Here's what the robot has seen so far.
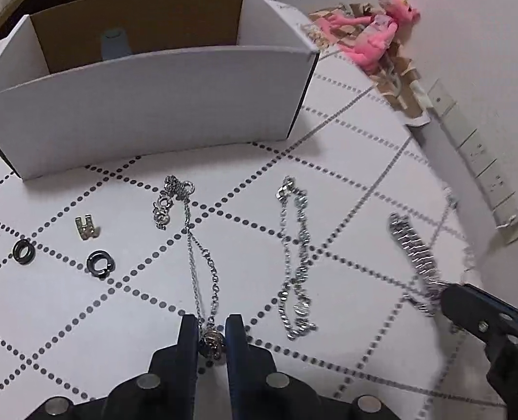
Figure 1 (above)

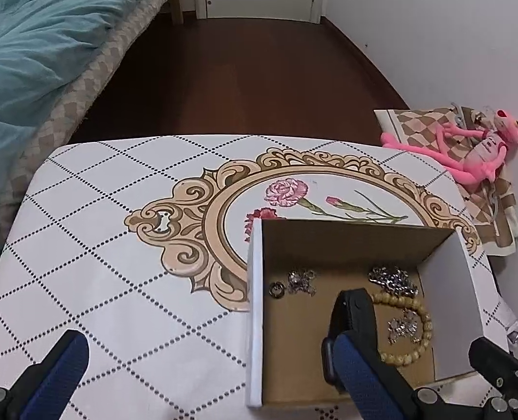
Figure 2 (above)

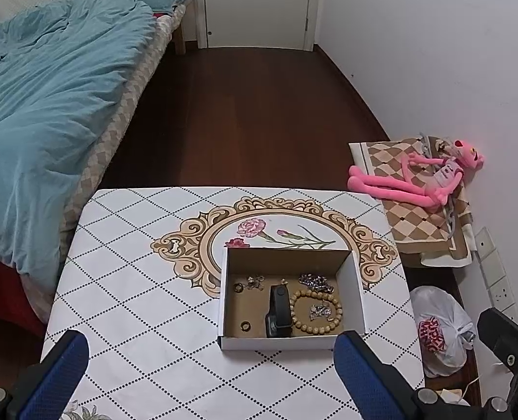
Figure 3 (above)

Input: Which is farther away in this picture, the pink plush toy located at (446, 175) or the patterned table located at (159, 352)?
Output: pink plush toy
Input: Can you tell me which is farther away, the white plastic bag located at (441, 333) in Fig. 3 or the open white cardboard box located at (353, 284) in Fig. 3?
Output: white plastic bag
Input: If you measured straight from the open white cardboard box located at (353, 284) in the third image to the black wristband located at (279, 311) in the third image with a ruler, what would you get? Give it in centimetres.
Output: 11.0
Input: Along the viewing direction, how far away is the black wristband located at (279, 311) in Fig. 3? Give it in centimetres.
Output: 35.4
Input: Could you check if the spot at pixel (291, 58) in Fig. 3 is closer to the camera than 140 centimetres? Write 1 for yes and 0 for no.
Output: 0
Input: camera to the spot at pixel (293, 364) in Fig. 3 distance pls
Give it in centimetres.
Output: 36.0
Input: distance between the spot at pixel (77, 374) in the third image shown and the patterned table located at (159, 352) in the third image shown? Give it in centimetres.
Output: 30.2
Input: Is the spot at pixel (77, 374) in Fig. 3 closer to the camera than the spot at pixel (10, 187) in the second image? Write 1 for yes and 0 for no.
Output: 1
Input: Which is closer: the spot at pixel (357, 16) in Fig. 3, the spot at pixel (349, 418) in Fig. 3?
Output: spot at pixel (349, 418) in Fig. 3
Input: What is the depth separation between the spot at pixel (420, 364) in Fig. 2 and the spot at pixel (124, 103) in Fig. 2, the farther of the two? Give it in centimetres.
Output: 93.4
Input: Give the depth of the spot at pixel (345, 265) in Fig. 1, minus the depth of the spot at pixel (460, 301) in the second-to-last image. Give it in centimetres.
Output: -3.9
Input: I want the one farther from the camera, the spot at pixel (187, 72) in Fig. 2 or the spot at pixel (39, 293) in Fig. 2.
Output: spot at pixel (187, 72) in Fig. 2
